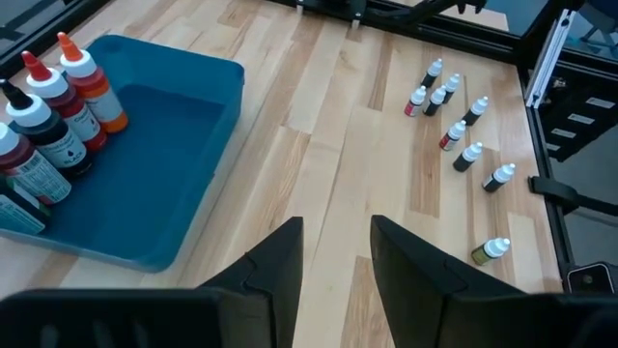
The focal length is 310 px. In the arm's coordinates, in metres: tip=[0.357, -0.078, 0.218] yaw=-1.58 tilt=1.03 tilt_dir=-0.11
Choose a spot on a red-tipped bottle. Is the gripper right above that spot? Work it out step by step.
Red-tipped bottle: pixel (45, 81)
Going straight down, the gripper lands at: (283, 347)
Gap right in the picture: about -0.242 m
Gap up in the picture: about 0.194 m
Picture right, in the arm's axes = (cos(yaw), sin(yaw)) = (cos(-1.58), sin(-1.58)) = (-0.009, -1.000)
Picture up, in the arm's axes = (-sin(yaw), cos(yaw)) = (1.000, -0.009)
Move = gap right * picture right + gap up * picture up = -0.242 * (-0.009, -1.000) + 0.194 * (1.000, -0.009) = (0.196, 0.240) m
New position = tip + move = (0.357, -0.078) + (0.196, 0.240) = (0.553, 0.162) m
Distance to move = sqrt(0.196^2 + 0.240^2) = 0.310 m
Lined up (within 0.02 m)? 0.310 >= 0.02, so no
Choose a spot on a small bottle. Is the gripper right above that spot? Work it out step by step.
Small bottle: pixel (87, 77)
Going straight down, the gripper lands at: (283, 347)
Gap right in the picture: about -0.222 m
Gap up in the picture: about 0.222 m
Picture right, in the arm's axes = (cos(yaw), sin(yaw)) = (cos(-1.58), sin(-1.58)) = (-0.009, -1.000)
Picture up, in the arm's axes = (-sin(yaw), cos(yaw)) = (1.000, -0.009)
Move = gap right * picture right + gap up * picture up = -0.222 * (-0.009, -1.000) + 0.222 * (1.000, -0.009) = (0.224, 0.220) m
New position = tip + move = (0.357, -0.078) + (0.224, 0.220) = (0.581, 0.142) m
Distance to move = sqrt(0.224^2 + 0.220^2) = 0.314 m
Lined up (within 0.02 m)? 0.314 >= 0.02, so no
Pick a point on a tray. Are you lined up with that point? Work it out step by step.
Tray: pixel (121, 220)
Going straight down, the gripper lands at: (283, 347)
Gap right in the picture: about -0.177 m
Gap up in the picture: about 0.111 m
Picture right, in the arm's axes = (cos(yaw), sin(yaw)) = (cos(-1.58), sin(-1.58)) = (-0.009, -1.000)
Picture up, in the arm's axes = (-sin(yaw), cos(yaw)) = (1.000, -0.009)
Move = gap right * picture right + gap up * picture up = -0.177 * (-0.009, -1.000) + 0.111 * (1.000, -0.009) = (0.113, 0.176) m
New position = tip + move = (0.357, -0.078) + (0.113, 0.176) = (0.470, 0.098) m
Distance to move = sqrt(0.113^2 + 0.176^2) = 0.209 m
Lined up (within 0.02 m)? 0.209 >= 0.02, so no
